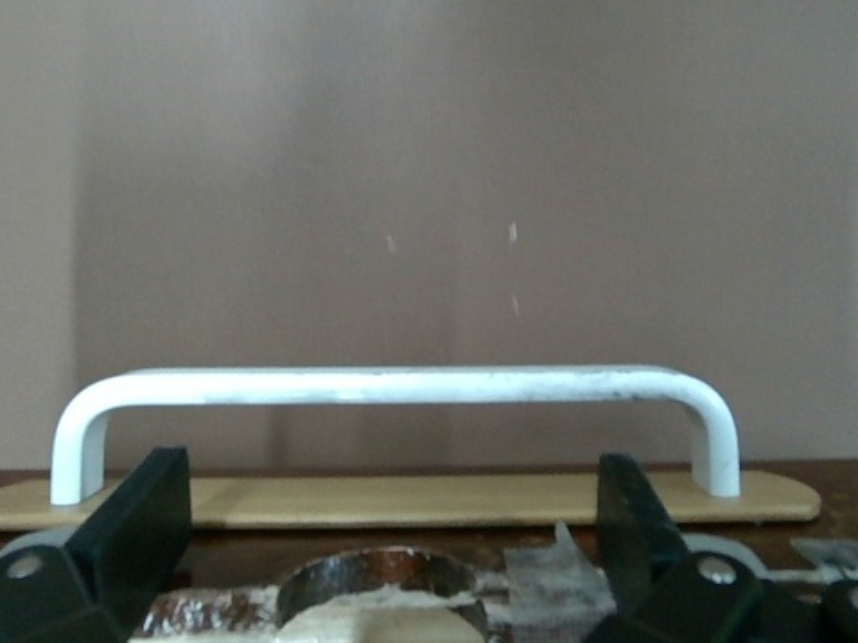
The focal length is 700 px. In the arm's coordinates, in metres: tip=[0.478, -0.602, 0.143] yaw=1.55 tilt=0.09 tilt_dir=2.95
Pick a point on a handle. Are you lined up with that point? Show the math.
Handle: at (393, 383)
Going straight down, the gripper lands at: (409, 365)
Error right in the picture ≈ 0.000 m
Error up in the picture ≈ 0.018 m (measured parallel to the ground, though from here the point appears below the landing spot)
Picture right, in the arm's axes = (cos(yaw), sin(yaw)) = (cos(1.55), sin(1.55)) = (0.021, 1.000)
Picture up, in the arm's axes = (-sin(yaw), cos(yaw)) = (-1.000, 0.021)
Move = error right × picture right + error up × picture up = 0.000 × (0.021, 1.000) + 0.018 × (-1.000, 0.021) = (-0.018, 0.000) m
Target = tip + move = (0.478, -0.602) + (-0.018, 0.000) = (0.460, -0.602) m
Length of the move = √((-0.018)² + 0.000²) = 0.018 m
Lined up (within 0.02 m)? 0.018 < 0.02, so yes
